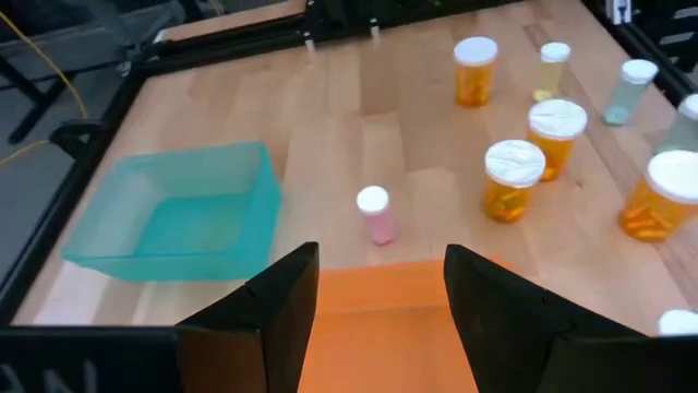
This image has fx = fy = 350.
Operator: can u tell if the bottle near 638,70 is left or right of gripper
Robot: Right
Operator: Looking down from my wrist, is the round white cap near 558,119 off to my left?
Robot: No
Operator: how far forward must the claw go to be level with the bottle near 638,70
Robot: About 250mm
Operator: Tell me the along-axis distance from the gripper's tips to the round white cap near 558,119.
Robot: About 213mm
